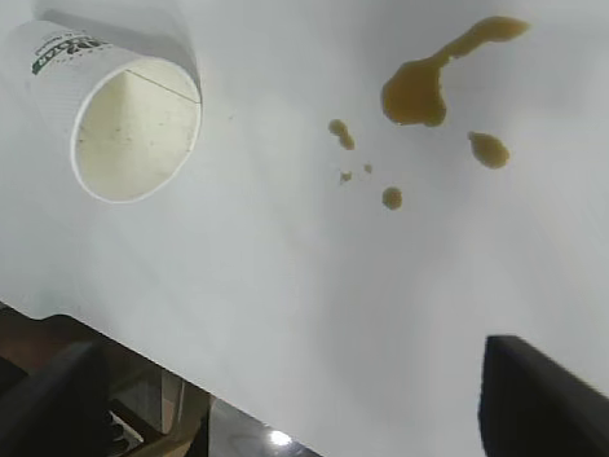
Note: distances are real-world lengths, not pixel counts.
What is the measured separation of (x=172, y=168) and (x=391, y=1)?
0.174 metres

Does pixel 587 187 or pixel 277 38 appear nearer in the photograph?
pixel 587 187

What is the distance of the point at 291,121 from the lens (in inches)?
14.07

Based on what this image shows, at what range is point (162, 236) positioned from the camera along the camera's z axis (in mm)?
434

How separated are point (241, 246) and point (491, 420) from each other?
291mm

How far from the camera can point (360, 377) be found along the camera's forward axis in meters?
0.374

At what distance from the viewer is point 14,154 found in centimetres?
50.0

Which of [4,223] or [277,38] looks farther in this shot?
[4,223]

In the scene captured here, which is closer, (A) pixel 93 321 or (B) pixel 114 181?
(B) pixel 114 181

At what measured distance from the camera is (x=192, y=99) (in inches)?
15.44

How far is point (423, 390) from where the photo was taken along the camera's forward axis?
13.92 inches

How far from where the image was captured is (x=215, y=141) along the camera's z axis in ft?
1.279

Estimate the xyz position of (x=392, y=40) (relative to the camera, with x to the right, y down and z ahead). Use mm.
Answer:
(42, -89, 315)

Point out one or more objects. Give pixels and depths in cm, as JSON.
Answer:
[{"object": "cup", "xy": [129, 123], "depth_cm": 42.5}]

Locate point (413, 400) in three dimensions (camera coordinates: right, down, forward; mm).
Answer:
(58, 92, 359)

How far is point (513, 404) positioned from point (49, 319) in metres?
0.528

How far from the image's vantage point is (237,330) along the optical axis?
41.8cm

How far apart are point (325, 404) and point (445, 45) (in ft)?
0.701
